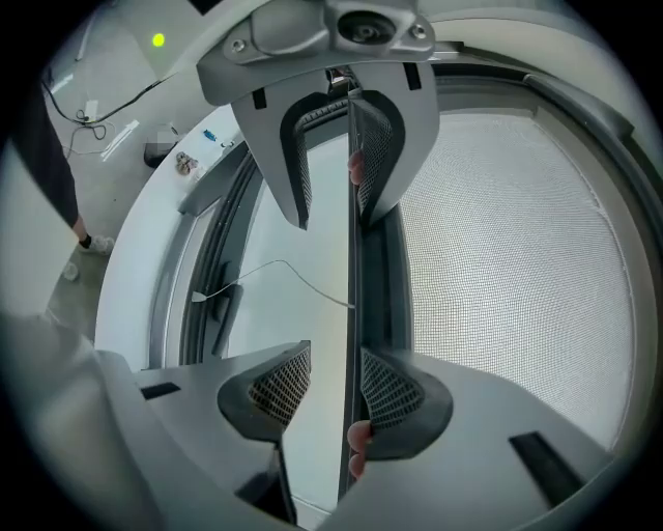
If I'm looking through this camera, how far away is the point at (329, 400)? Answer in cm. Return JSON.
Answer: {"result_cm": 15.5}
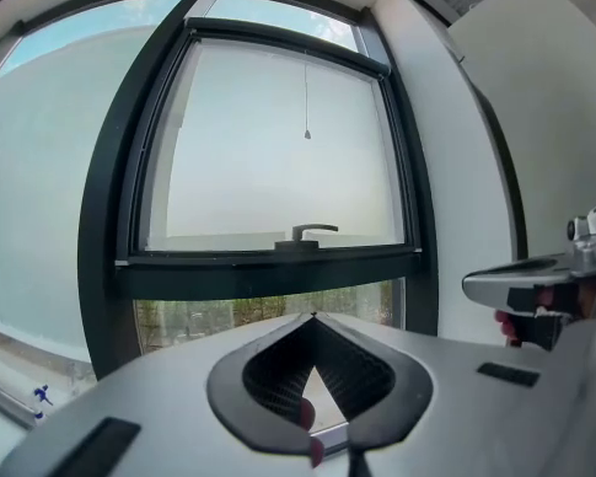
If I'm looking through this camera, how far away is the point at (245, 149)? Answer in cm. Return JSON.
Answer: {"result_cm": 48.8}
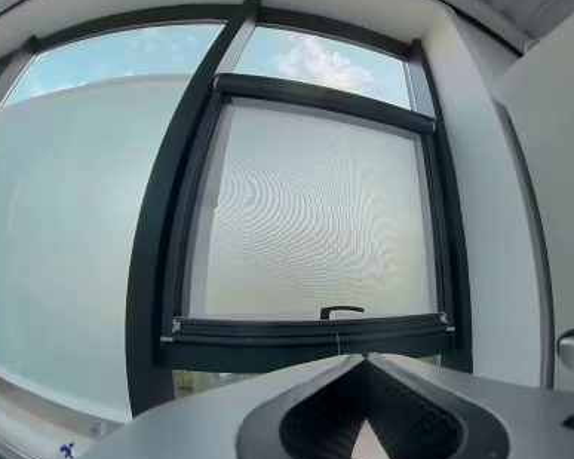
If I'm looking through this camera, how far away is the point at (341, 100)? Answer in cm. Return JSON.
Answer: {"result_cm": 74.2}
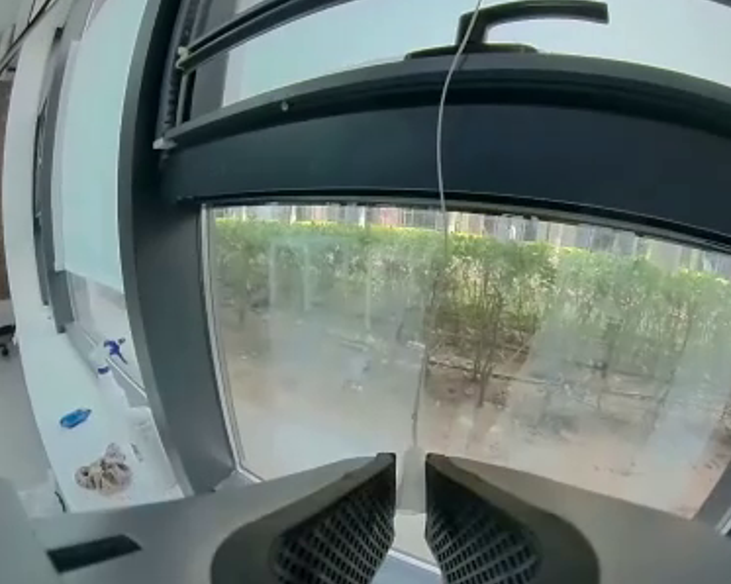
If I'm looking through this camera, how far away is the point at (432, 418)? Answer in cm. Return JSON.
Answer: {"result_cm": 35.9}
